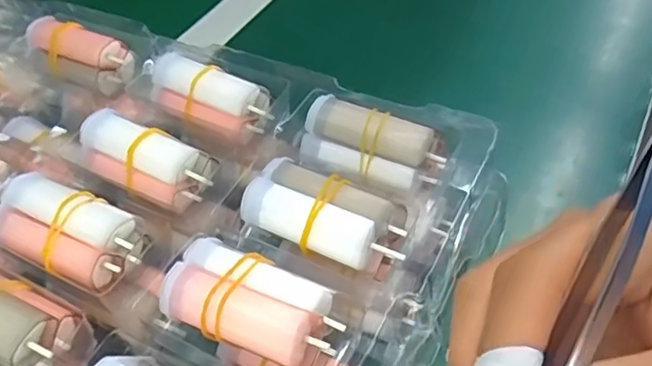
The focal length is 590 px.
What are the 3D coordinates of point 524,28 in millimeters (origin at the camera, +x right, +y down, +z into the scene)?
(347, -271, 1028)

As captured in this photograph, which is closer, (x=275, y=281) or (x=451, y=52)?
(x=275, y=281)

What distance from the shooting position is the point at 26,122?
350 mm

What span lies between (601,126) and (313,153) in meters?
1.066

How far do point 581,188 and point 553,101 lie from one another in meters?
0.891

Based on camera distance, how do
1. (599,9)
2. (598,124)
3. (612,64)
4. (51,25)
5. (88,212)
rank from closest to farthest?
(88,212) < (51,25) < (599,9) < (612,64) < (598,124)

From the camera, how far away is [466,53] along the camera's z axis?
42.79 inches

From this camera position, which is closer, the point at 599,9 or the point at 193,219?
the point at 193,219

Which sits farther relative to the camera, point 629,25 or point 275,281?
point 629,25

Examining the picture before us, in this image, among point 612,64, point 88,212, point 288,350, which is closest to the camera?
point 288,350

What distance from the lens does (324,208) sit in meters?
0.246

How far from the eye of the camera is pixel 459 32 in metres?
1.056

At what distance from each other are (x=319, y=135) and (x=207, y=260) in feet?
0.284

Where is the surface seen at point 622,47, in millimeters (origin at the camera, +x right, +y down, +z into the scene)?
(533, -243, 1056)

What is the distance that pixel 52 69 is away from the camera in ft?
1.145

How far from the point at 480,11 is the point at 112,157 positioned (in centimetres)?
85.9

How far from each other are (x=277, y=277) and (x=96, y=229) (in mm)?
82

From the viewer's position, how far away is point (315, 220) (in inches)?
9.69

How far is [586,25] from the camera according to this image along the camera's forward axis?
1009 millimetres

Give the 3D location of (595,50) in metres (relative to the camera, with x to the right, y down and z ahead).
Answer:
(0.485, -0.238, 1.056)

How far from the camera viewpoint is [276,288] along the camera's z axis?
0.224 meters

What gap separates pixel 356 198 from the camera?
245 mm

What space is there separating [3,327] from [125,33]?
204 millimetres
